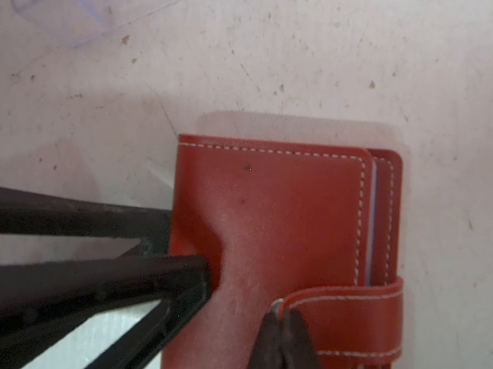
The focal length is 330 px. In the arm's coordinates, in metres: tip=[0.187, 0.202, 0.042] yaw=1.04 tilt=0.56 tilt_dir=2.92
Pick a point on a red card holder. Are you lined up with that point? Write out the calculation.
Red card holder: pixel (288, 212)
Spot straight below the gripper: (281, 309)
Offset right in the image: about 0.003 m
Offset up in the image: about 0.028 m
Image right, in the arm's axes = (cos(yaw), sin(yaw)) = (cos(1.04), sin(1.04)) = (0.506, 0.862)
Image up, in the arm's axes = (-sin(yaw), cos(yaw)) = (-0.862, 0.506)
Move = offset right * image right + offset up * image up = 0.003 * (0.506, 0.862) + 0.028 * (-0.862, 0.506) = (-0.023, 0.017) m
Target = tip + move = (0.187, 0.202) + (-0.023, 0.017) = (0.164, 0.219) m
Length of the move = sqrt((-0.023)^2 + 0.017^2) = 0.029 m
Lined up (within 0.02 m)? 0.029 >= 0.02, so no
